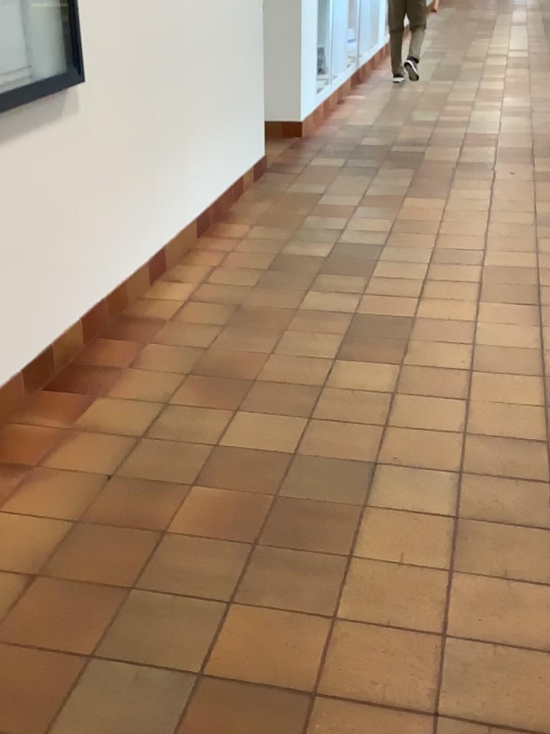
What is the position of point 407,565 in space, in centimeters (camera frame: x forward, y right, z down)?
(240, 33, 50)

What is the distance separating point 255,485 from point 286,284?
1716 mm

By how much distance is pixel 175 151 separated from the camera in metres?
4.67

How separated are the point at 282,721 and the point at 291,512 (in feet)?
2.56

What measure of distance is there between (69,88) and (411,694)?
8.02 ft

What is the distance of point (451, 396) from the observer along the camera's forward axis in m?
3.27

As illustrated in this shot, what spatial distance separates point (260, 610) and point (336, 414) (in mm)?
1038

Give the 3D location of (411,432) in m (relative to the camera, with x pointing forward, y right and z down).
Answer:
(3.04, 0.44, 0.21)

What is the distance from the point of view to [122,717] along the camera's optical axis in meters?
1.91

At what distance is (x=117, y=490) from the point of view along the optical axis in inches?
108

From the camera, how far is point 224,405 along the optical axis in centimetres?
323

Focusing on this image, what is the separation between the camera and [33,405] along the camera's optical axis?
10.6ft

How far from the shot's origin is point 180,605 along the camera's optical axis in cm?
226

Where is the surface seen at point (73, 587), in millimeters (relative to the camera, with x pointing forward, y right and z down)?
(2320, -497, 544)

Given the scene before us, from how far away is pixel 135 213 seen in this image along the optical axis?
4188 mm

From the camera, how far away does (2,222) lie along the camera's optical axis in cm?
303
